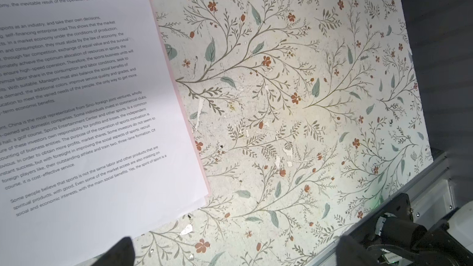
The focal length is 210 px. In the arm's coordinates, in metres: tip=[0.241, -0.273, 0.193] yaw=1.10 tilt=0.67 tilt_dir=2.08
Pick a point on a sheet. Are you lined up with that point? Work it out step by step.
Sheet: pixel (69, 106)
Spot straight below the gripper: (174, 185)
Error right in the image ≈ -0.109 m
Error up in the image ≈ 0.084 m
Image right, in the arm's axes = (cos(yaw), sin(yaw)) = (cos(1.10), sin(1.10)) = (0.454, 0.891)
Image up, in the arm's axes = (-sin(yaw), cos(yaw)) = (-0.891, 0.454)
Move = error right × image right + error up × image up = -0.109 × (0.454, 0.891) + 0.084 × (-0.891, 0.454) = (-0.124, -0.059) m
New position = tip + move = (0.241, -0.273) + (-0.124, -0.059) = (0.117, -0.332) m
Length of the move = √((-0.124)² + (-0.059)²) = 0.137 m
Lined up (within 0.02 m)? 0.137 ≥ 0.02, so no
